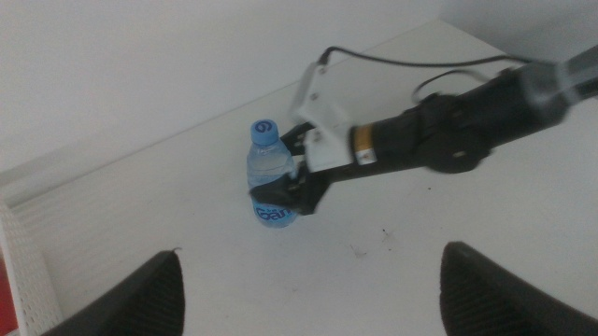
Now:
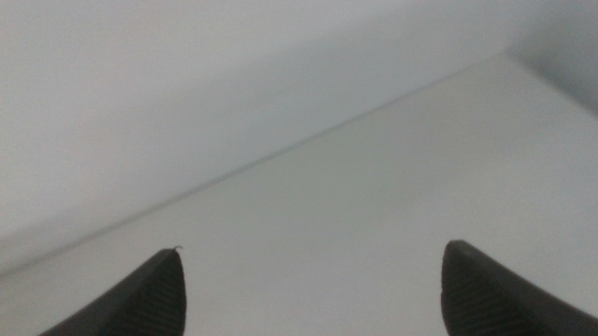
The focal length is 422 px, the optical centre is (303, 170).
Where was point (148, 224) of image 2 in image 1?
[149, 154]
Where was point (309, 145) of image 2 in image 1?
[281, 87]
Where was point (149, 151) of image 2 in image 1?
[144, 86]
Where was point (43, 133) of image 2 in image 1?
[61, 65]
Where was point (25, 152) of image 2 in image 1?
[48, 81]
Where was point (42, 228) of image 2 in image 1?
[64, 153]
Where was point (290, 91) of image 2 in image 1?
[256, 34]
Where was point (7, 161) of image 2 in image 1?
[35, 88]
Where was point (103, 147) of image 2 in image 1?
[107, 79]
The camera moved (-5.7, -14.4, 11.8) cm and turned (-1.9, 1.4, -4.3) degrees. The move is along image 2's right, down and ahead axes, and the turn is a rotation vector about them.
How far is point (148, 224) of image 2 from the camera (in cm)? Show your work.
Match in image 1: (149, 154)
Lens distortion: small
Without the rotation = (149, 154) rotated by (1.9, -1.4, 4.3) degrees = (139, 128)
Parallax in y = 128 - 224 = -96 px
Pixels from centre = 128 - 170 = -42 px
Depth = (focal length · move down - pixels from centre · move ahead) / parallax = (422 · (-14.4) - (-42) · 11.8) / (-96) = (-6076.8 - (-495.6)) / (-96) = -5581.2 / (-96) = 58.1 cm
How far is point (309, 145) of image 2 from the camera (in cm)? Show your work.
Match in image 1: (281, 87)
Lens distortion: small
Without the rotation = (281, 87) rotated by (1.9, -1.4, 4.3) degrees = (277, 70)
Parallax in y = 70 - 145 = -75 px
Pixels from centre = 70 - 170 = -100 px
Depth = (focal length · move down - pixels from centre · move ahead) / parallax = (422 · (-14.4) - (-100) · 11.8) / (-75) = (-6076.8 - (-1180)) / (-75) = -4896.8 / (-75) = 65.3 cm
